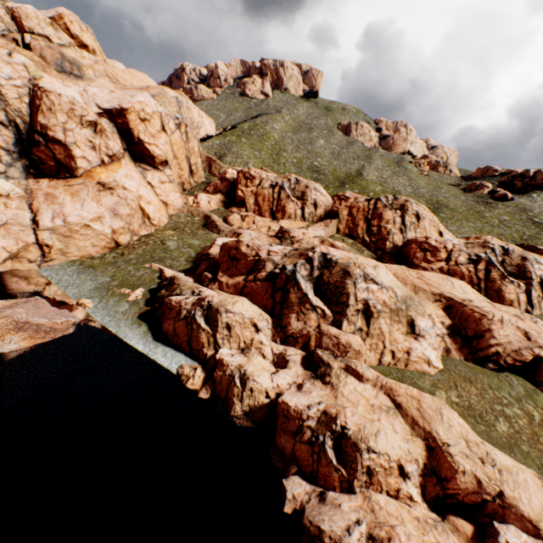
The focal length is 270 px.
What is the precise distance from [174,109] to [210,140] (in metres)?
24.8

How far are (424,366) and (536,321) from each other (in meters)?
12.9

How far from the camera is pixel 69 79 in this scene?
124 ft

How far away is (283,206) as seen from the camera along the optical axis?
44.8 metres

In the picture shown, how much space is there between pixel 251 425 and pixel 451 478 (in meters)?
10.7

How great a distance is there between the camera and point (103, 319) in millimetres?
22422

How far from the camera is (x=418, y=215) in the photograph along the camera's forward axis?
138 ft

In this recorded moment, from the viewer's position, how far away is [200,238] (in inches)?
1422

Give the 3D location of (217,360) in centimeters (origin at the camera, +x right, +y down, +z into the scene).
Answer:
(-384, 632, 1936)

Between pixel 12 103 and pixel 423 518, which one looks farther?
pixel 12 103

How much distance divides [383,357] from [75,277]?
29.4m

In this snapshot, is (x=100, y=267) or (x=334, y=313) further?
(x=100, y=267)

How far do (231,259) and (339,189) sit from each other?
4430 centimetres

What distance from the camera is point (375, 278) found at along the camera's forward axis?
2216cm

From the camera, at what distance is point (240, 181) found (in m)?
47.9

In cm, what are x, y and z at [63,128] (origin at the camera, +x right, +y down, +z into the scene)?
(-2508, -1721, 3269)

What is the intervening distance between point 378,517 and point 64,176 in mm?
44293

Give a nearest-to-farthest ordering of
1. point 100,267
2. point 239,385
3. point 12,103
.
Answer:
1. point 239,385
2. point 100,267
3. point 12,103

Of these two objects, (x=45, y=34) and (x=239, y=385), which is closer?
(x=239, y=385)

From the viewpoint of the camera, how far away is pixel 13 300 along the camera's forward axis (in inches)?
856

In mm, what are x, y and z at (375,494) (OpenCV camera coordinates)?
(5237, 11222, 13680)

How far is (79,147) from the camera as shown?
3366cm

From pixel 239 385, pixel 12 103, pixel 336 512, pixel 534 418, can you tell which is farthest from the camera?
pixel 12 103
